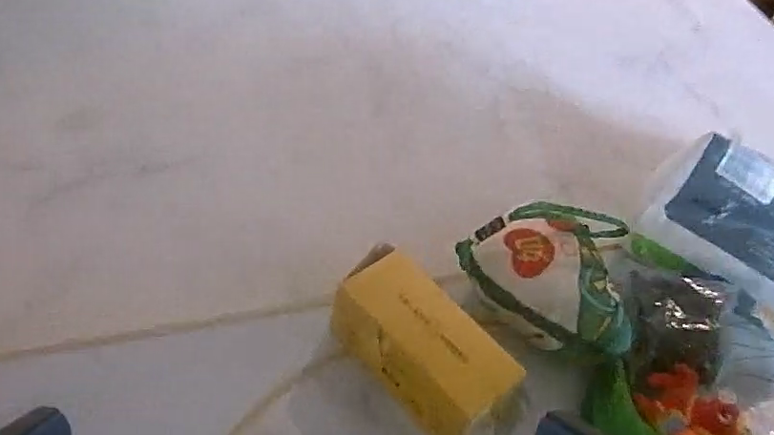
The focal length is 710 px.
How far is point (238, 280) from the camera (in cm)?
28.2
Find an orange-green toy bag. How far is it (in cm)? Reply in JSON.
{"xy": [686, 421], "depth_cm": 23.4}
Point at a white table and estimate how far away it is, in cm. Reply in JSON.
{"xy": [133, 96], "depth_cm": 34.6}
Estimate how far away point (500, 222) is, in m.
0.254
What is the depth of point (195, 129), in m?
0.334
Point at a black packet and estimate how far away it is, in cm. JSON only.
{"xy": [677, 321], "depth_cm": 25.0}
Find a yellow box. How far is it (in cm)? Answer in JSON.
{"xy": [424, 356], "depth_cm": 23.2}
